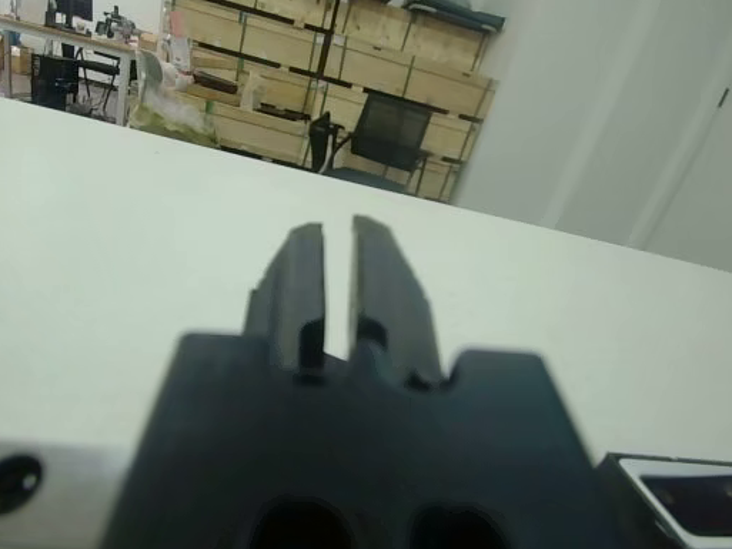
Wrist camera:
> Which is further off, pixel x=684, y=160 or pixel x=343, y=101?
Pixel x=684, y=160 is further away.
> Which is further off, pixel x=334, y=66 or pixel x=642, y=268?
Pixel x=334, y=66 is further away.
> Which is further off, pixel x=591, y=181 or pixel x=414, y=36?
Pixel x=591, y=181 is further away.
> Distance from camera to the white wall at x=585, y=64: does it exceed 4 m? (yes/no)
No.
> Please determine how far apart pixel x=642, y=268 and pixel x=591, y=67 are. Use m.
Roughly 2.4 m.
